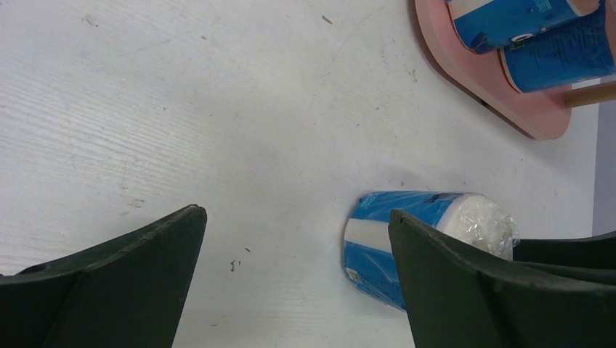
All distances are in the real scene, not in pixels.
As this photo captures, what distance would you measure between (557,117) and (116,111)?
0.609m

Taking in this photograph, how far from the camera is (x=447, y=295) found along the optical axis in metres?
0.088

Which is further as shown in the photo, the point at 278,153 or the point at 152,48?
the point at 278,153

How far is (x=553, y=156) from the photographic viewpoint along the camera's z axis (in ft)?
1.817

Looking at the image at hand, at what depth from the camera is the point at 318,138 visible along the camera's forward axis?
0.288 m

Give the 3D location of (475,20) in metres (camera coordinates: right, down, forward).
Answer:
(0.184, -0.171, 0.337)

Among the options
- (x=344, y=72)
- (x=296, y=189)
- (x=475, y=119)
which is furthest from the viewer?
(x=475, y=119)

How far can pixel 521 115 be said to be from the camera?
436 millimetres

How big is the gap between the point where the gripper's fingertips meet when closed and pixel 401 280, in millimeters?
55

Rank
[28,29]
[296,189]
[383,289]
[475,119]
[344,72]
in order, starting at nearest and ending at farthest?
[28,29] → [383,289] → [296,189] → [344,72] → [475,119]

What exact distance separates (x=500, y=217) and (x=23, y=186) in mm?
325

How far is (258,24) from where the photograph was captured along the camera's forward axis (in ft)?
0.857

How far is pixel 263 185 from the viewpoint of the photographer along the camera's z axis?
0.258m

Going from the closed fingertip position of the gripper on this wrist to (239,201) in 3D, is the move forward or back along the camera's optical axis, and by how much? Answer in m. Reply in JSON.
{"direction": "forward", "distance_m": 0.097}

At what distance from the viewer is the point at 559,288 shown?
54 millimetres

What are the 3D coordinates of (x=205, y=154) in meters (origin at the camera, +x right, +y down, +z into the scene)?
(-0.075, -0.018, 0.235)

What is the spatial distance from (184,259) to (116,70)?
152mm

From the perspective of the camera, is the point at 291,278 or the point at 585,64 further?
the point at 585,64

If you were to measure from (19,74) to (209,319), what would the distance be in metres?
0.197

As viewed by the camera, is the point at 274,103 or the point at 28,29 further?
the point at 274,103

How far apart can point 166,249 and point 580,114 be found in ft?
2.654

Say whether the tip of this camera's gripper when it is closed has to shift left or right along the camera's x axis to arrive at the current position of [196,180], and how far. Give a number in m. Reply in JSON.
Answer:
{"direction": "left", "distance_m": 0.075}

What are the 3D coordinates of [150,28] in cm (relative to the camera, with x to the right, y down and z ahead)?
(-10.9, -10.5, 21.8)

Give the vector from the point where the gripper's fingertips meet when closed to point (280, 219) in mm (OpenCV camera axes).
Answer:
(-16, 18, 116)

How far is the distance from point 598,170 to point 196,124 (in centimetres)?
83.3

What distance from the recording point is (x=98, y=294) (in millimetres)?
74

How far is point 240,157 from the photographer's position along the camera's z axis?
0.248 meters
